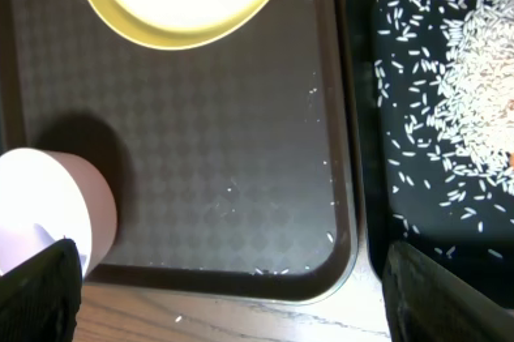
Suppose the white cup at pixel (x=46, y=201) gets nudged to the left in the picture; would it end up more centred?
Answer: No
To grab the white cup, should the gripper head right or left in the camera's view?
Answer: Left
